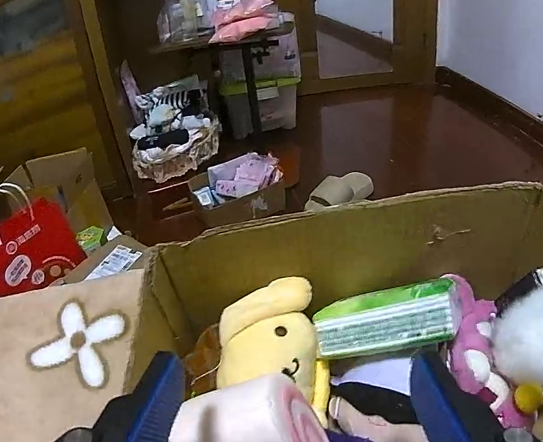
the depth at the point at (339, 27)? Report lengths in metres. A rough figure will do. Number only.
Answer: 1.7
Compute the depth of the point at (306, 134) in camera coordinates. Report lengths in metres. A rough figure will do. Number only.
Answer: 1.6
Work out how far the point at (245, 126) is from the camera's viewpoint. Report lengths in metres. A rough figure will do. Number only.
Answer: 1.5
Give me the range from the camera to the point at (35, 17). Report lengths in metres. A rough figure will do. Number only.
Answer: 1.0
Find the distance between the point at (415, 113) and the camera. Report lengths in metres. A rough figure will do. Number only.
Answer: 1.7
